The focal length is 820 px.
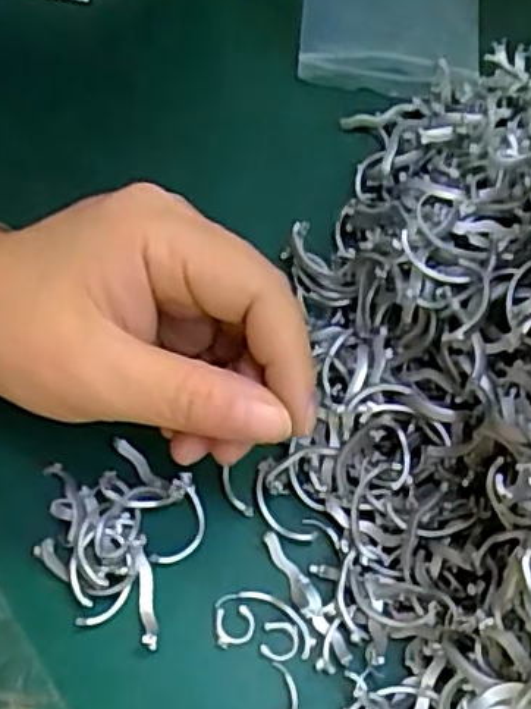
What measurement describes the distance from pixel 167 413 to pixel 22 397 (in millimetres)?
44

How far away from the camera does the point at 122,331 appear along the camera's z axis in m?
0.238

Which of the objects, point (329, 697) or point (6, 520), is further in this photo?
point (6, 520)

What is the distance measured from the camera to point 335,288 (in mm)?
333

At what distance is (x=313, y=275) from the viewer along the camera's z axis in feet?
1.107

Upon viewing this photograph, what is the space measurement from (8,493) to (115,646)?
66mm

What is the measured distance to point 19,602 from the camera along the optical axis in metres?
0.278

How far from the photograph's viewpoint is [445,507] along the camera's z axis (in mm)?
271

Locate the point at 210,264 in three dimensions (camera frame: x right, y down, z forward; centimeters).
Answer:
(-1.4, -2.2, 23.3)

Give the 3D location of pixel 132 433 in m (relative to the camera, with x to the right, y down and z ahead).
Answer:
(-0.047, 0.031, 0.303)

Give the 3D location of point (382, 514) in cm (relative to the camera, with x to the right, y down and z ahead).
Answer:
(4.2, 5.8, 28.4)

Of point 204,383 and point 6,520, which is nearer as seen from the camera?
point 204,383

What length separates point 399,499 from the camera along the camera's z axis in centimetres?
28.2

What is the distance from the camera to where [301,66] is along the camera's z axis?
0.396 m

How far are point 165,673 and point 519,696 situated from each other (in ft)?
0.398

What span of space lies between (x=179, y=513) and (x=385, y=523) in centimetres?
7.3

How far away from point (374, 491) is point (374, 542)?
18 mm

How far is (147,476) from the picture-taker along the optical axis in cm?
29.9

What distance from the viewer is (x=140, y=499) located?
0.944ft
